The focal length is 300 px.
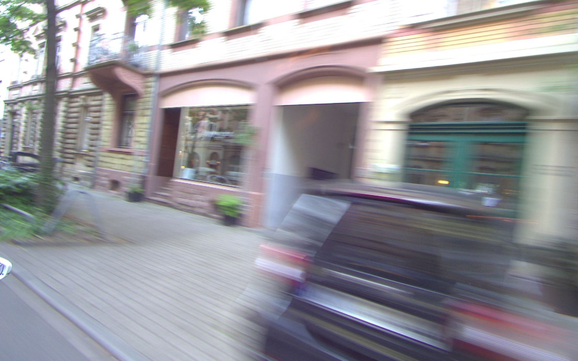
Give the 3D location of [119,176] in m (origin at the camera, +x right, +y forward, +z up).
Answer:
(-6.54, 11.40, 0.44)

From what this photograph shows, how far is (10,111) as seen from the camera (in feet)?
62.2

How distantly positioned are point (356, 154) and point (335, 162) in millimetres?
2929

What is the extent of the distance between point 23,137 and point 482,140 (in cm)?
2227

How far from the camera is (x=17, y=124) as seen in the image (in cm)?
1978

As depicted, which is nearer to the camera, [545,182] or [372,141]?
[545,182]

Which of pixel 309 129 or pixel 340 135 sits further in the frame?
pixel 340 135

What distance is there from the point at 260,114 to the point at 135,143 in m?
5.80

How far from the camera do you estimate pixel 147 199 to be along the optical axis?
1052 centimetres

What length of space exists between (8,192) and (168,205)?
13.5 feet

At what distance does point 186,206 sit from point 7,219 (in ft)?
14.4

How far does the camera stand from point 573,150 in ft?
14.8

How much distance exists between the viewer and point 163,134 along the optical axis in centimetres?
1082

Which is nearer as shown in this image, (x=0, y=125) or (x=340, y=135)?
(x=340, y=135)

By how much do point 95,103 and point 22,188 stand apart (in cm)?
780

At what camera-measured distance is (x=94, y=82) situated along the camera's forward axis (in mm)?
11435

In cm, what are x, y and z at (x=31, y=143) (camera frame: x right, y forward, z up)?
(-1424, 1632, 236)

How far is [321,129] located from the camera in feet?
34.6

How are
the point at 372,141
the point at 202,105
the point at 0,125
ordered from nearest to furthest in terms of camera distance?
the point at 372,141, the point at 202,105, the point at 0,125

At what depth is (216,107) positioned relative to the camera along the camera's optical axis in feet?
30.1

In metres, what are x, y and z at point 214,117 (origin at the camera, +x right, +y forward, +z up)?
(-3.44, 13.45, 3.09)

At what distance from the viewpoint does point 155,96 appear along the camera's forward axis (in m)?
10.6

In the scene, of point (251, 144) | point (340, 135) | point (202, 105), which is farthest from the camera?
point (340, 135)
